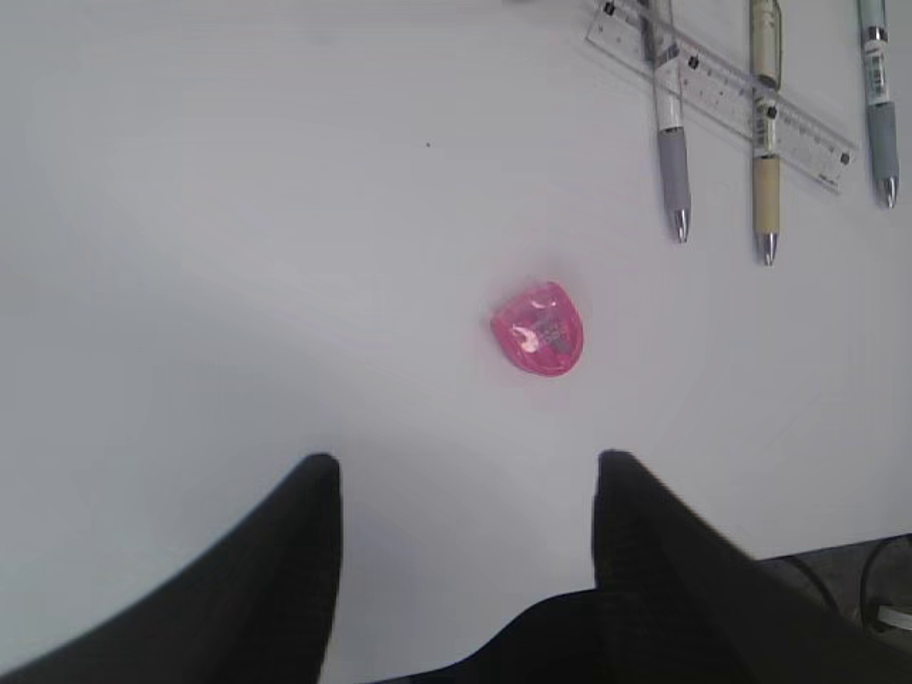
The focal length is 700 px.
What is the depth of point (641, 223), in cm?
34.9
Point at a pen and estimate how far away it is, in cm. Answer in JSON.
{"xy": [881, 110], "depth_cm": 37.7}
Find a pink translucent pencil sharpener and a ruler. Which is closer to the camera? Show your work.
Pink translucent pencil sharpener: at (536, 328), depth ≈ 31.9 cm
Ruler: at (717, 89), depth ≈ 35.3 cm
Compare the depths: 31.9 < 35.3
Closer to the camera: pink translucent pencil sharpener
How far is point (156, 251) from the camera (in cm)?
28.8
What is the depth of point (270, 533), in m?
0.090
